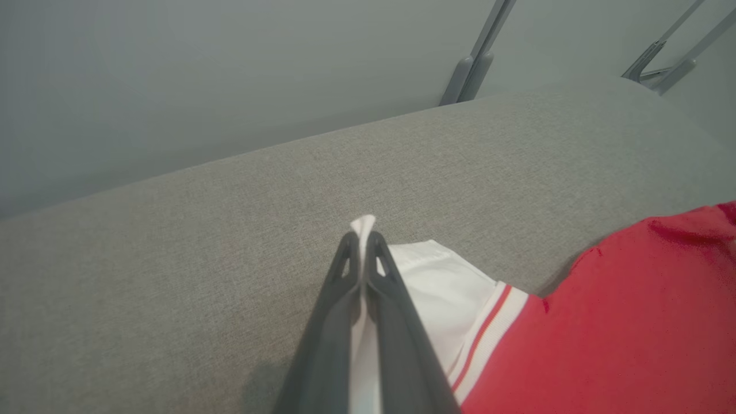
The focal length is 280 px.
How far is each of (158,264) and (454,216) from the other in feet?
0.653

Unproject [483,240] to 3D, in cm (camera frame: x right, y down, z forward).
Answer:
(8.8, 1.5, 21.6)

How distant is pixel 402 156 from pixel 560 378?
19.0cm

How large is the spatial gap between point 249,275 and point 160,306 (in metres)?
0.046

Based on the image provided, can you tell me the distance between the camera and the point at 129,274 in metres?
0.149

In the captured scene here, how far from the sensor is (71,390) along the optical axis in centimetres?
11.8

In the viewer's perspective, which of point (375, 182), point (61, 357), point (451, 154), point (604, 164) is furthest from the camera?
point (604, 164)

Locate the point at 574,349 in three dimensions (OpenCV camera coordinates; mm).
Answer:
(126, 78, 168)

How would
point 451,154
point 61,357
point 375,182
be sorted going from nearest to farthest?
point 61,357 < point 375,182 < point 451,154

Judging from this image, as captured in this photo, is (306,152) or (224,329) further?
(306,152)

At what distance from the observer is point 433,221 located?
0.701 ft

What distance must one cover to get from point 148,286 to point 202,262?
2.8 cm

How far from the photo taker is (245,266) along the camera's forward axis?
0.165m

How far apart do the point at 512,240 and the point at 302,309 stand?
168 mm

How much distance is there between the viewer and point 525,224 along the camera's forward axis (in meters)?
0.237

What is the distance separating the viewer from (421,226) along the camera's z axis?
0.684ft

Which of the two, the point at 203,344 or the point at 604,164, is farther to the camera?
the point at 604,164

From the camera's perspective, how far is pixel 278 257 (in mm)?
172

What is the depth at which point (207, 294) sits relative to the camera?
152 mm

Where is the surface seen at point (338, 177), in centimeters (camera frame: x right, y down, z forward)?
(-2.3, -3.4, 21.7)

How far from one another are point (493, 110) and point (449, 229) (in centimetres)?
19.9

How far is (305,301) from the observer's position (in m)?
0.162

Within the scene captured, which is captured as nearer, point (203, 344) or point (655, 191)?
point (203, 344)
